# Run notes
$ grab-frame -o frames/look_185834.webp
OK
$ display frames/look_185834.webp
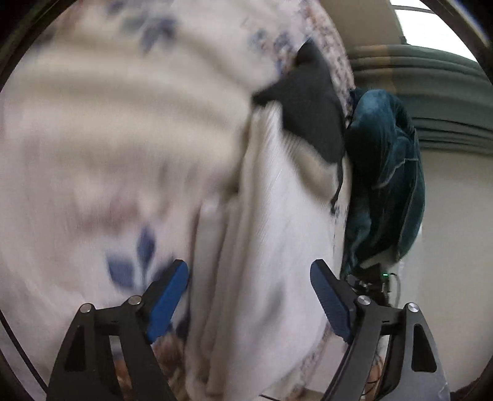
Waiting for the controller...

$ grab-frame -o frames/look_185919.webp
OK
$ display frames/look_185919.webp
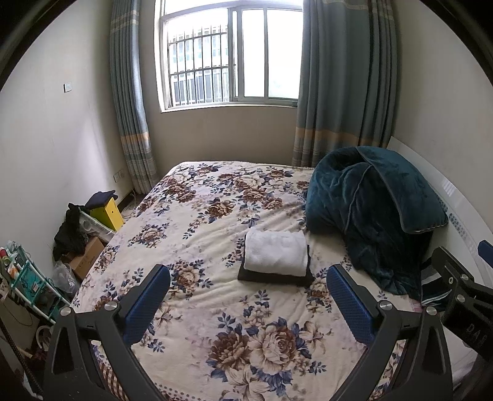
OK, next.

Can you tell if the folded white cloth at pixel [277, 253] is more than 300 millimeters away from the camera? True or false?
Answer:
True.
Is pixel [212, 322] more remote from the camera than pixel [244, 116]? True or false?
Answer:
False.
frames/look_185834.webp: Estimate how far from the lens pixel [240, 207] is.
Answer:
120 millimeters.
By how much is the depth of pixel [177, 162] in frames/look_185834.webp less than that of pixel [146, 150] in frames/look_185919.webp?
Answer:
1485 millimeters.
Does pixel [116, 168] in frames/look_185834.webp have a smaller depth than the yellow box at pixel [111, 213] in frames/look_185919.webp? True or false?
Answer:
True.
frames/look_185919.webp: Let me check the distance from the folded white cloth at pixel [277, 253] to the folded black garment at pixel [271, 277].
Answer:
101 millimeters.
